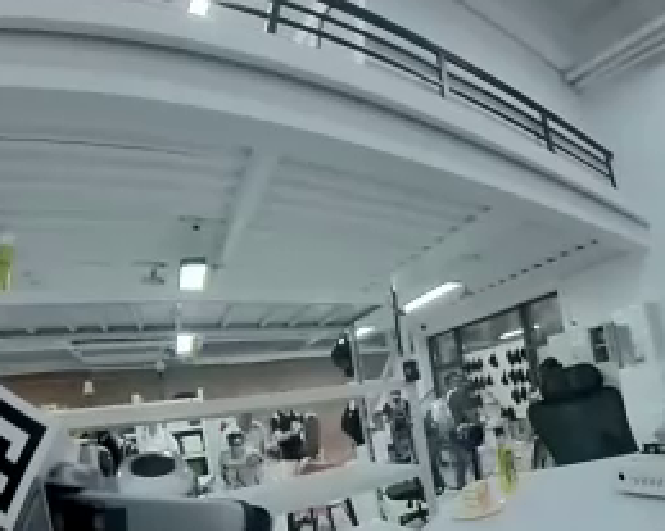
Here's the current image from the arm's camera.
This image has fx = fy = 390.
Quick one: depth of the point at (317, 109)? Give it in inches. 84.4 in
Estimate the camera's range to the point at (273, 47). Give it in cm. 205.1 cm
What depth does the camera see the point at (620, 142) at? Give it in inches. 156.0 in
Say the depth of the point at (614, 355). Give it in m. 3.260 m
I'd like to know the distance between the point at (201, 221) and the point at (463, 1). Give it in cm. 345.1 cm
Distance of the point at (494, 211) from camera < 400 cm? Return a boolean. true
